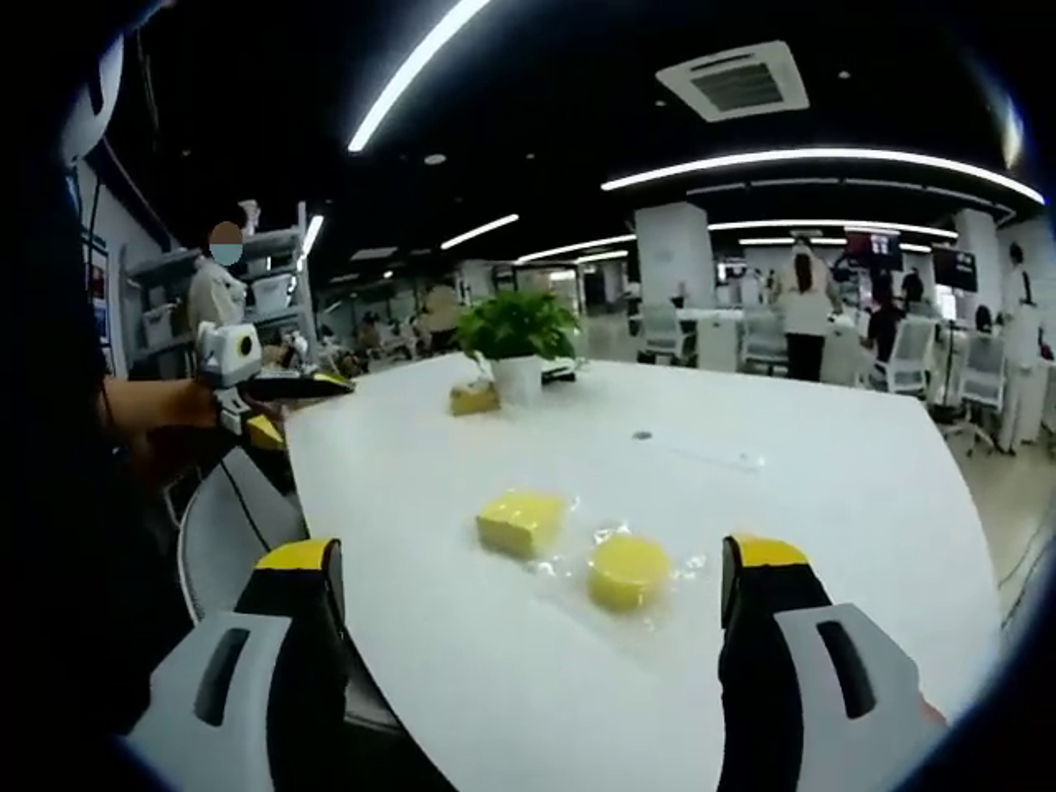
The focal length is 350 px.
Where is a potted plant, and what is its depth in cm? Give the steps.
Pixel: (518, 330)
Opposite edges: (490, 362), (564, 306)
Apparent size = sqrt((564 - 490)^2 + (362 - 306)^2) = 93 px
Actual size: about 25.6 cm
Depth = focal length * actual size / apparent size = 350 * 25.6 / 93 = 96.3 cm
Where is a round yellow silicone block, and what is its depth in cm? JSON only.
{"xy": [629, 565], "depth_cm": 29.3}
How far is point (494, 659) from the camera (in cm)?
23.7
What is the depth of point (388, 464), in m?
0.663
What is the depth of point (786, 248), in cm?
480.6
